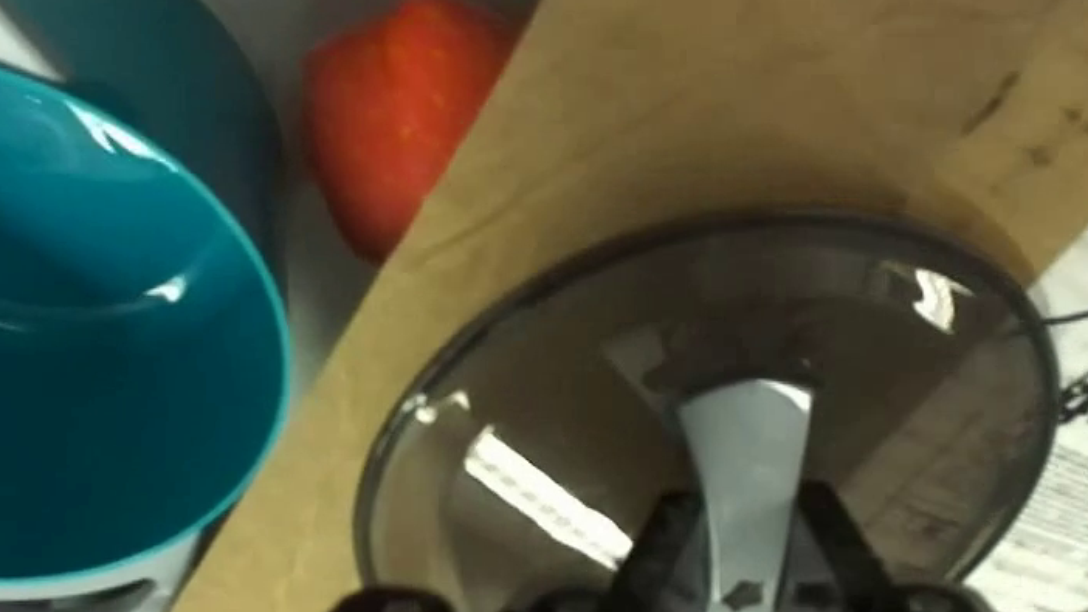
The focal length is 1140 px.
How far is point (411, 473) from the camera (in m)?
0.172
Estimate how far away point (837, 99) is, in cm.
15.1
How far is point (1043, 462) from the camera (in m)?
0.183
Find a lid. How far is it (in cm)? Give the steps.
Location: (750, 352)
Endpoints: (378, 437), (1055, 376)
Size in the image = sqrt((1055 - 378)^2 + (437 - 376)^2) = 680 px
Actual size ≈ 10.1 cm
Distance from the camera = focal length * actual size / size in the image = 1140 * 10.1 / 680 = 16.9 cm
